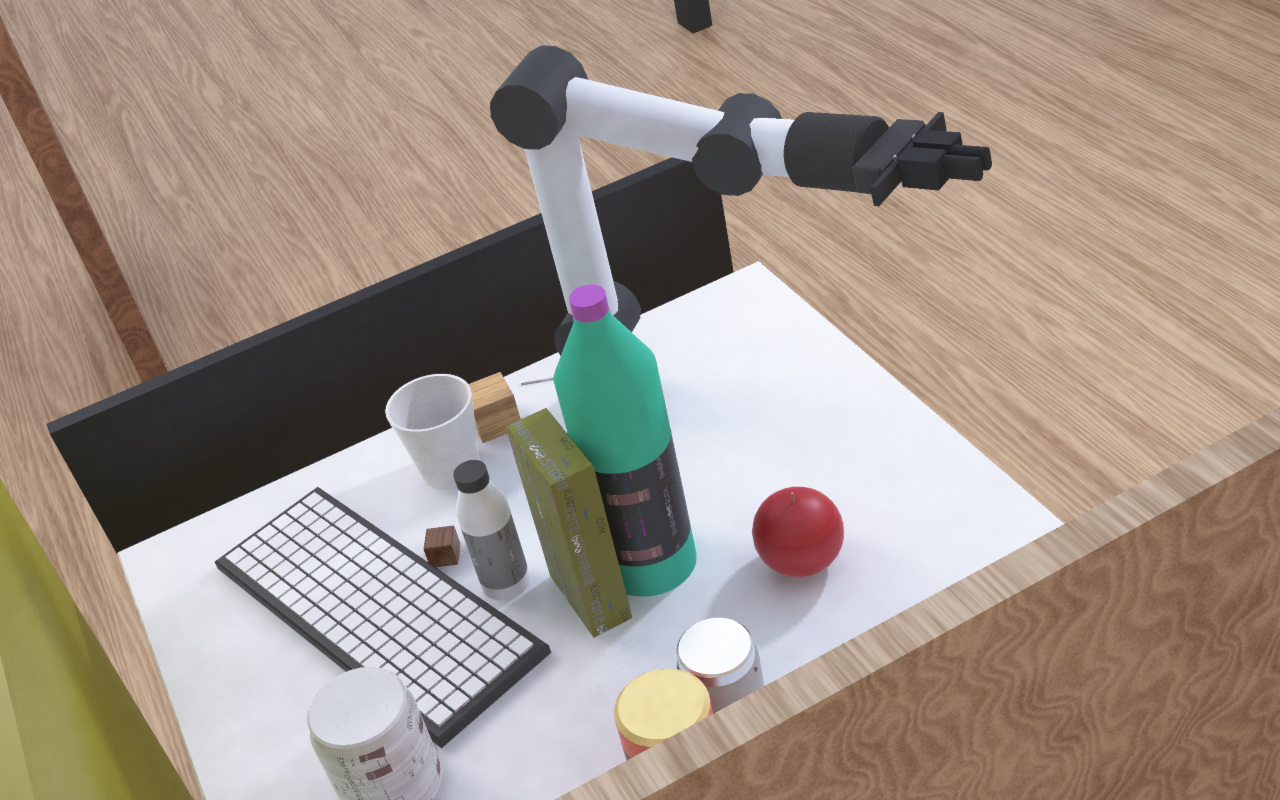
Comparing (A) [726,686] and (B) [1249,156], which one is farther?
(B) [1249,156]

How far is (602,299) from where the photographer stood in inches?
47.70

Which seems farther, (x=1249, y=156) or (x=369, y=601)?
(x=1249, y=156)

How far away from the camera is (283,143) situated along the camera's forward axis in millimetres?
3519

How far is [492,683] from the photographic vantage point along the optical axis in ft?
4.32

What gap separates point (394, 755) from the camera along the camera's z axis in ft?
3.89

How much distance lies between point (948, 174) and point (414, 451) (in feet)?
1.94

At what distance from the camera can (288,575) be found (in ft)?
4.79

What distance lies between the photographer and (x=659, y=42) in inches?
141.20

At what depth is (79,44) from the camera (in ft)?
13.66

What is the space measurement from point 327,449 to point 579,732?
589 mm

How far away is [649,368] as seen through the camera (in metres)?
1.25

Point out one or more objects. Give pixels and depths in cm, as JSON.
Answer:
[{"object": "keyboard", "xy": [383, 610], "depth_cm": 140.2}, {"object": "cup", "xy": [429, 411], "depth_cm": 155.9}]

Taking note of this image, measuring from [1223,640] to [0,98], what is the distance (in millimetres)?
3893

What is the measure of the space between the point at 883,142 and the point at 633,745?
550 mm

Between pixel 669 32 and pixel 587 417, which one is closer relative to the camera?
pixel 587 417

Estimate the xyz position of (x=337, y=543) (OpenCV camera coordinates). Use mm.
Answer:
(-296, 141, 1482)

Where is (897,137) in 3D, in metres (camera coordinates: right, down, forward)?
(0.221, -0.225, 1.297)
